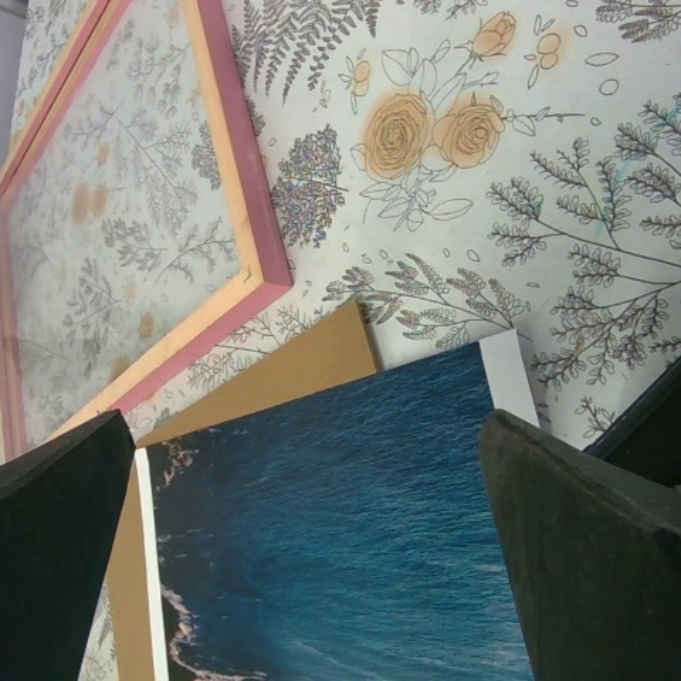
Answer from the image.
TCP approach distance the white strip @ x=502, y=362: 0.06 m
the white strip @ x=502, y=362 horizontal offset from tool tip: right: 0.07 m
